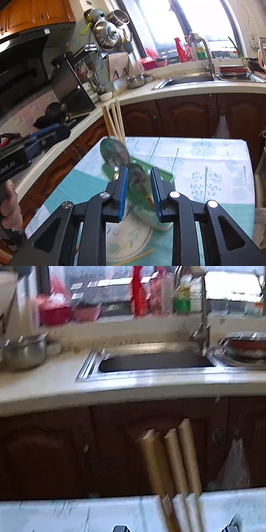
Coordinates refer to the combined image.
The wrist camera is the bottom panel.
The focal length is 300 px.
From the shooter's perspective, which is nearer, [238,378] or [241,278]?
[238,378]

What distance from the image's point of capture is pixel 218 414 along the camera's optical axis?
793 mm

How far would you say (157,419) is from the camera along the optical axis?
0.80m

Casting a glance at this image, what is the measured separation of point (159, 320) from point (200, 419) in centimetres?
63.0

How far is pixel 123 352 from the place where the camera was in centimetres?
117.4

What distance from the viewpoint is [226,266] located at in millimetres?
1343

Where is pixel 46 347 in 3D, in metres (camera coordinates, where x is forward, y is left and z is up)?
(1.097, 0.328, 0.204)

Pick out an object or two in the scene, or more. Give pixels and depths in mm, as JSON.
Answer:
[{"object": "sink", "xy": [153, 362], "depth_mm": 1028}]

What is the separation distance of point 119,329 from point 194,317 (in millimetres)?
329

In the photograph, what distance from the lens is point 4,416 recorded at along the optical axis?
2.553 ft

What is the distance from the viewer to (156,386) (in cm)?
76.5

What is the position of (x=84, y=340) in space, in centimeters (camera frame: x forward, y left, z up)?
(129.2, 21.3, 26.0)

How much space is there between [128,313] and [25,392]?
0.71 m

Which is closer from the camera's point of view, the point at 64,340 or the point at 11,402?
the point at 11,402

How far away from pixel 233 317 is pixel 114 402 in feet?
2.60

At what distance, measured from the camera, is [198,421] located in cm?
79.9

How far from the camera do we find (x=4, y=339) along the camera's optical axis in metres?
1.16

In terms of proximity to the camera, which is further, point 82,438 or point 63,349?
point 63,349
